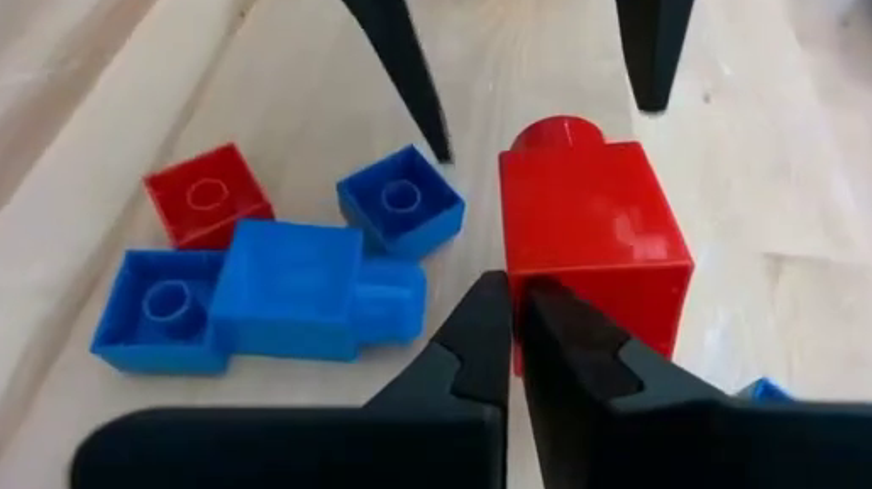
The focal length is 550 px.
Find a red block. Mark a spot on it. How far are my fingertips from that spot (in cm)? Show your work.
Where the fingertips would meet: pixel (509, 293), depth ≈ 10.9 cm
Red block: pixel (207, 195), depth ≈ 18.2 cm
Ahead = object depth - fingertip depth = 18.2 - 10.9 = 7.3 cm
Right of the fingertips ≈ -9.3 cm
Down from the fingertips ≈ -2.0 cm
Straight-line distance = sqrt(ahead^2 + right^2 + down^2) = sqrt(7.3^2 + (-9.3)^2 + (-2.0)^2) = 12.0 cm
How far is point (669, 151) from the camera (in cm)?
23.6
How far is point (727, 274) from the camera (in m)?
0.202
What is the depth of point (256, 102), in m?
0.235
